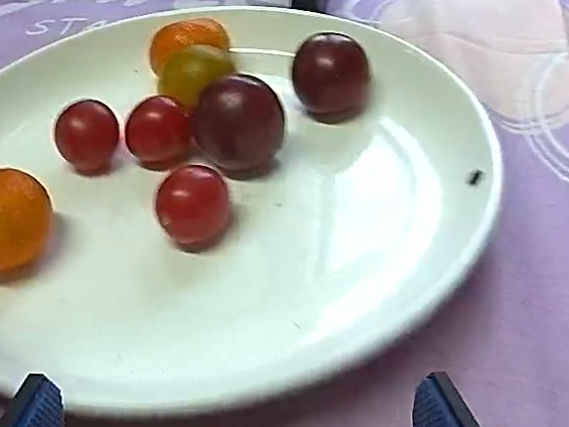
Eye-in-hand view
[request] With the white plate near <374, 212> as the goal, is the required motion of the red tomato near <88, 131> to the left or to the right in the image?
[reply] right
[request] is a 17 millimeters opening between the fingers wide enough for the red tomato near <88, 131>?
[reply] nope
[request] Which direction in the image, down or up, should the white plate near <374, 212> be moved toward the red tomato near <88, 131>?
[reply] up
